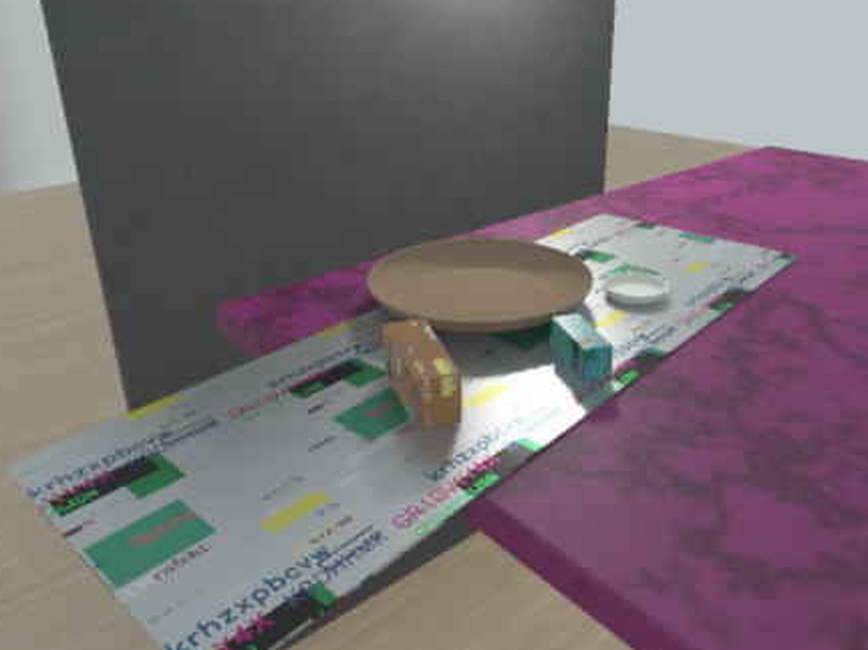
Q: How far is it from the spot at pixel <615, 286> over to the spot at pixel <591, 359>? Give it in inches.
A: 6.9
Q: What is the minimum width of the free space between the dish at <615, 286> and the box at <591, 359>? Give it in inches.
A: 3.4
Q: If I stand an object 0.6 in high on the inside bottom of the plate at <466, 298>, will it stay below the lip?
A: Yes.
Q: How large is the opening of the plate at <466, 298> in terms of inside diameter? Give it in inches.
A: 7.6
